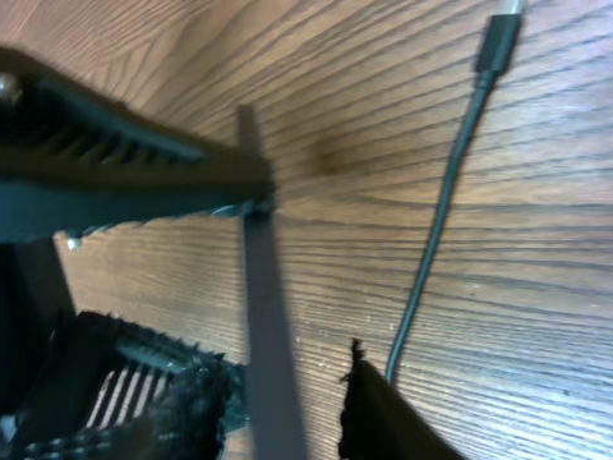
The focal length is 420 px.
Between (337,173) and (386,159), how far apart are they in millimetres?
28

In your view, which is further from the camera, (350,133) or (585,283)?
(350,133)

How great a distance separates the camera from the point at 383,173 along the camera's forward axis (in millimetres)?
197

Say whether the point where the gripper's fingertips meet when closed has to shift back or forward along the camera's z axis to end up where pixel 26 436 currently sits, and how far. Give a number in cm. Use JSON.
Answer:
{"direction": "forward", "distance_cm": 2.4}

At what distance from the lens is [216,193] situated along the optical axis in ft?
0.280

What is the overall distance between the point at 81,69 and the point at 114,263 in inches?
6.94

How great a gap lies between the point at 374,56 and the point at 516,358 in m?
0.145

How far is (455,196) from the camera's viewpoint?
7.05 inches

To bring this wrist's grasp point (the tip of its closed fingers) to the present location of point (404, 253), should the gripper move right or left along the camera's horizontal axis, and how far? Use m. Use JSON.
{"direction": "right", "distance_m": 0.050}

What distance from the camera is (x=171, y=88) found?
28.2cm

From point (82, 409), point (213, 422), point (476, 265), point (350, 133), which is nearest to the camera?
point (213, 422)

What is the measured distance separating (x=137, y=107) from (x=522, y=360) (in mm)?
299

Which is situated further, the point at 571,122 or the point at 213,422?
the point at 571,122

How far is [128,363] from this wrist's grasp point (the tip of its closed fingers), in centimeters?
8.0

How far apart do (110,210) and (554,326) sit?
16.6cm

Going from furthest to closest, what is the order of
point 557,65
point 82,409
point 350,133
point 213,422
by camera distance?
1. point 350,133
2. point 557,65
3. point 82,409
4. point 213,422

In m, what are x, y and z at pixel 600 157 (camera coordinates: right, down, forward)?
(0.102, -0.025, 0.147)

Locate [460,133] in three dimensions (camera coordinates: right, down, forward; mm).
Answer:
(63, -40, 172)

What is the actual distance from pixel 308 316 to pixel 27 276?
15.1cm

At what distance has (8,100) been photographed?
9.0cm

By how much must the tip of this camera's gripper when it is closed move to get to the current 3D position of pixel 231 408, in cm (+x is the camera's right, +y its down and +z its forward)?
(-1.9, 2.2, 3.6)

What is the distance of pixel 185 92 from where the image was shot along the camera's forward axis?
0.901ft

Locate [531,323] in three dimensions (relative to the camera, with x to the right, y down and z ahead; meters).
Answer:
(0.091, 0.038, 0.170)

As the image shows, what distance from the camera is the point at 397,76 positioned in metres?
0.185

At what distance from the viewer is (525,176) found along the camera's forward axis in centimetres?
16.2

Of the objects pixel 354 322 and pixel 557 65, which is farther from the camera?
pixel 354 322

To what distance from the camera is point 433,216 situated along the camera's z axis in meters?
0.187
